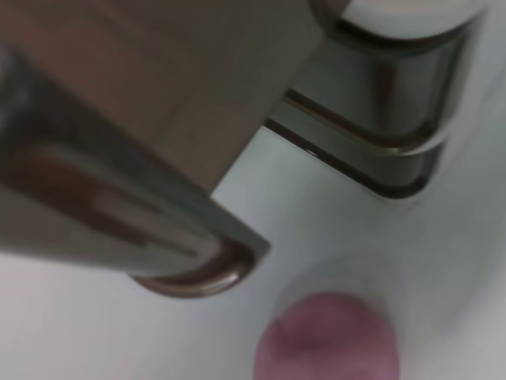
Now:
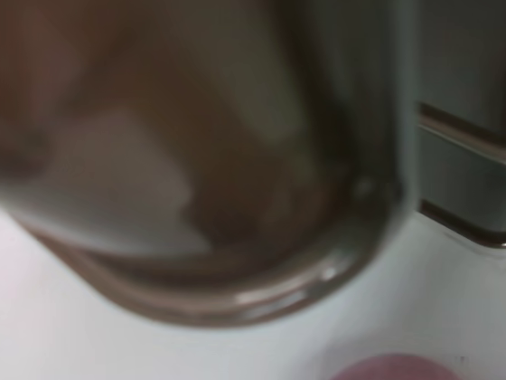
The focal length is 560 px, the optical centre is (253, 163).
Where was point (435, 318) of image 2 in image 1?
[347, 252]
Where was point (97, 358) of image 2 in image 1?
[82, 288]
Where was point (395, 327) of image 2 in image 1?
[317, 258]
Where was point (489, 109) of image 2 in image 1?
[365, 120]
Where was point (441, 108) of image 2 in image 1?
[337, 114]
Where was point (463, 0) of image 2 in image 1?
[337, 66]
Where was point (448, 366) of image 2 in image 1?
[355, 287]
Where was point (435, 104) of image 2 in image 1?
[334, 111]
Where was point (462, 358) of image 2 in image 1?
[366, 281]
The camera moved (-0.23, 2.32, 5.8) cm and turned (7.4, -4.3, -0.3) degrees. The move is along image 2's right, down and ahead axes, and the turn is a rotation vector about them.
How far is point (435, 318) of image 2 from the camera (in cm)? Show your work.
In image 1: (347, 252)
Lens distortion: small
Corrected for the turn = (347, 252) rotated by (-7.4, 4.3, 0.3) degrees = (394, 331)
Shift in x = 394 - 435 = -41 px
Pixels from centre = 394 - 253 = 141 px
Depth = (focal length * move right - pixels from centre * move ahead) / shift = (560 * (-0.23) - 141 * 5.8) / (-41) = (-128.8 - 817.8) / (-41) = -946.6 / (-41) = 23.1 cm
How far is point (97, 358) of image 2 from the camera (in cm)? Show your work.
In image 1: (82, 288)
Lens distortion: small
Corrected for the turn = (82, 288) rotated by (-7.4, 4.3, 0.3) degrees = (121, 362)
Shift in x = 121 - 97 = 24 px
Pixels from centre = 121 - 253 = -132 px
Depth = (focal length * move right - pixels from centre * move ahead) / shift = (560 * (-0.23) - (-132) * 5.8) / 24 = (-128.8 - (-765.6)) / 24 = 636.8 / 24 = 26.5 cm
